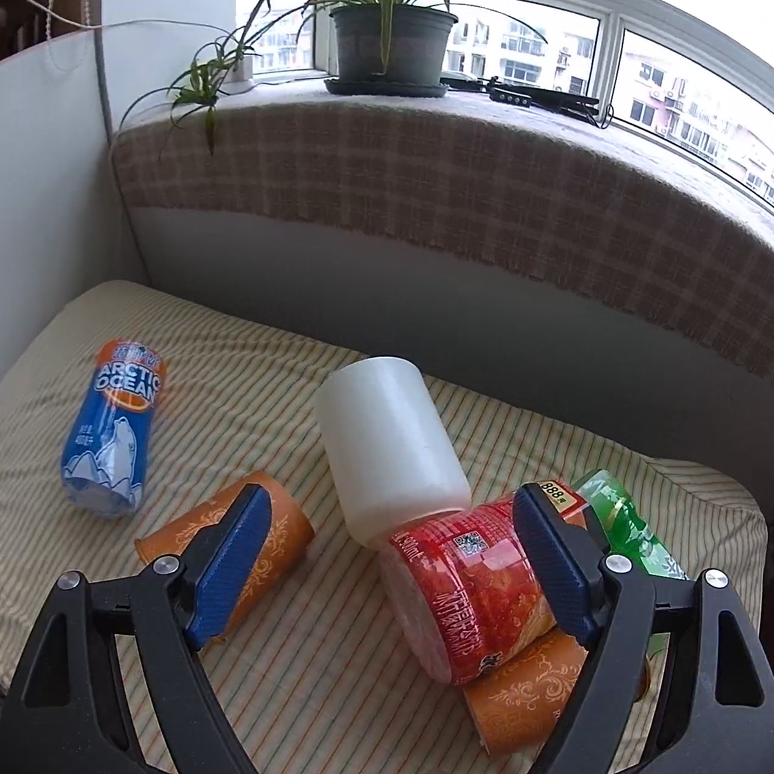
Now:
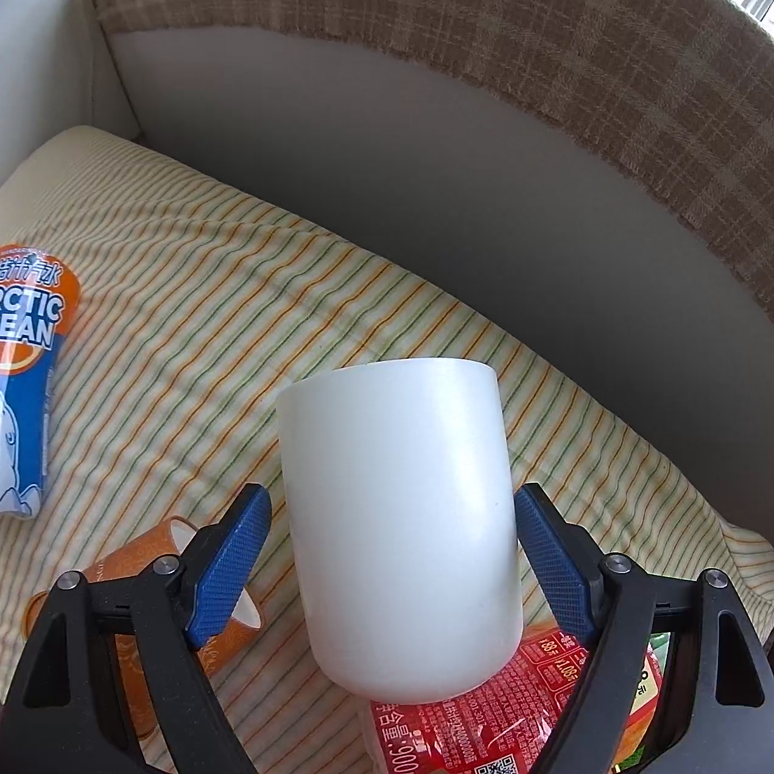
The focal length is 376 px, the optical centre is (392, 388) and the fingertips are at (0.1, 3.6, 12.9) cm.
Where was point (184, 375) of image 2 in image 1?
[248, 422]
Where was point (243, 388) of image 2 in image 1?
[286, 423]
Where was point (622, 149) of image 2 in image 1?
[532, 266]
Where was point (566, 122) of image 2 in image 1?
[497, 261]
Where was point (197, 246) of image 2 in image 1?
[243, 355]
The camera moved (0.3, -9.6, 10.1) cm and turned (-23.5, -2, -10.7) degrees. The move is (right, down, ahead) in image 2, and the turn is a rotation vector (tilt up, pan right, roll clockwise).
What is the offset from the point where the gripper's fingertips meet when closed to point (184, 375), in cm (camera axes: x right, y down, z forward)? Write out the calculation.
In image 1: (248, 422)
Lens distortion: large, but it mostly cancels out here
Without the rotation = (248, 422) rotated by (23.5, 2, 10.7) degrees = (265, 236)
Parallax in y = 236 - 375 = -139 px
Pixels from centre = 236 - 388 = -152 px
Depth = (focal length × move down - pixels from centre × move ahead) / parallax = (376 × (-9.6) - (-152) × 10.1) / (-139) = (-3609.6 - (-1535.2)) / (-139) = -2074.4 / (-139) = 14.9 cm
Right of the camera ≈ -9.2 cm
Down from the camera ≈ -0.6 cm
From the fingertips = (right, down, depth) - fingertips = (-9.2, -0.6, 14.9) - (0.1, 3.6, 12.9) = (-9.3, -4.2, 2.0) cm
Would closing now pinch that exact spot? no
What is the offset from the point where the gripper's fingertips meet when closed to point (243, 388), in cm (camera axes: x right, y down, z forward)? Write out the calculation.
In image 1: (286, 423)
Lens distortion: small
Without the rotation = (286, 423) rotated by (23.5, 2, 10.7) degrees = (305, 245)
Parallax in y = 245 - 388 = -143 px
Pixels from centre = 245 - 388 = -143 px
Depth = (focal length × move down - pixels from centre × move ahead) / parallax = (376 × (-9.6) - (-143) × 10.1) / (-143) = (-3609.6 - (-1444.3)) / (-143) = -2165.3 / (-143) = 15.1 cm
Right of the camera ≈ -6.3 cm
Down from the camera ≈ 0.0 cm
From the fingertips = (right, down, depth) - fingertips = (-6.3, 0.0, 15.1) - (0.1, 3.6, 12.9) = (-6.4, -3.6, 2.2) cm
Would closing now pinch that exact spot? no
